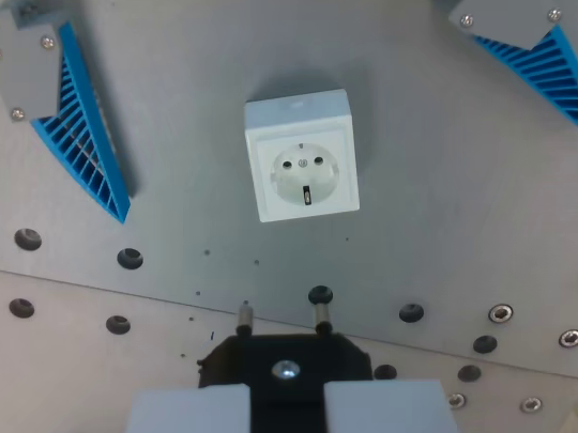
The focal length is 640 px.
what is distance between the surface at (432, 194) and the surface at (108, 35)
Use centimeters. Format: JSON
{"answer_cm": 23}
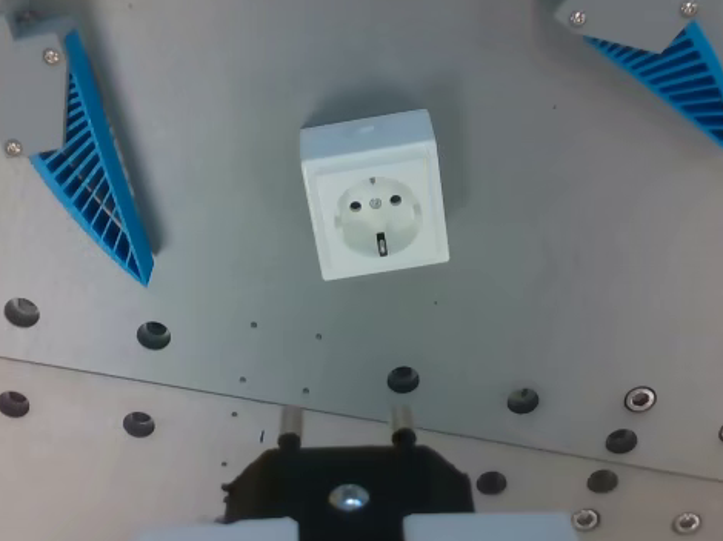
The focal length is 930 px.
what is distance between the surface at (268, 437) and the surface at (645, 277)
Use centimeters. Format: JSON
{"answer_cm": 23}
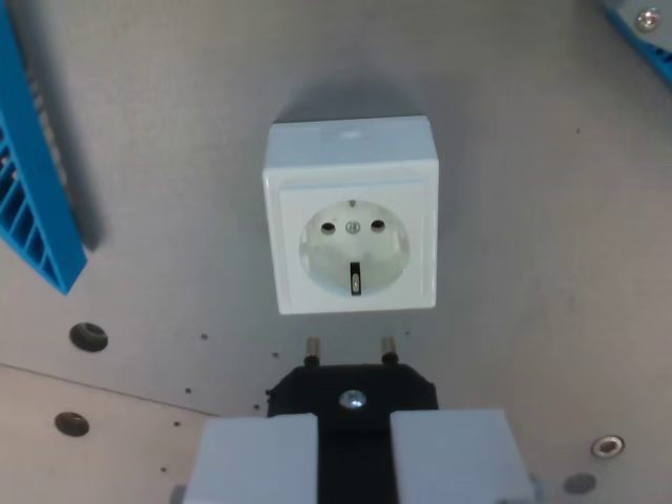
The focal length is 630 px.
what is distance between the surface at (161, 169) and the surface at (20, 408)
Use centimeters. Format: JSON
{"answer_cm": 16}
